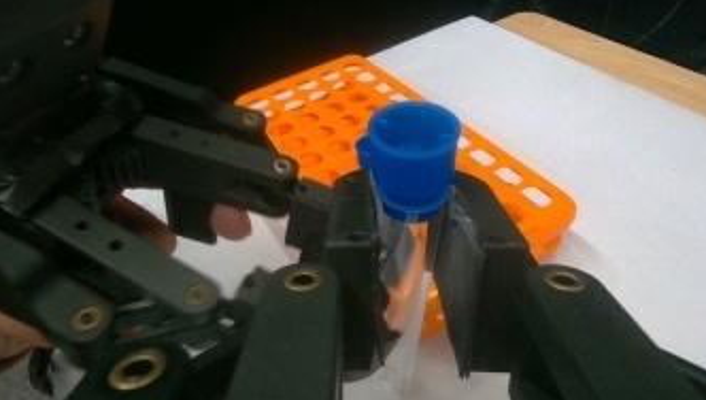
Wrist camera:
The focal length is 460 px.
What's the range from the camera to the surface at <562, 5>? 1.367 m
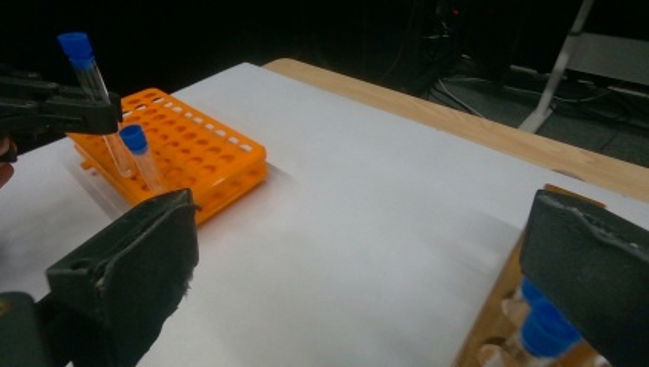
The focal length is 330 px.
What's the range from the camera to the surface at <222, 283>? 0.277 m
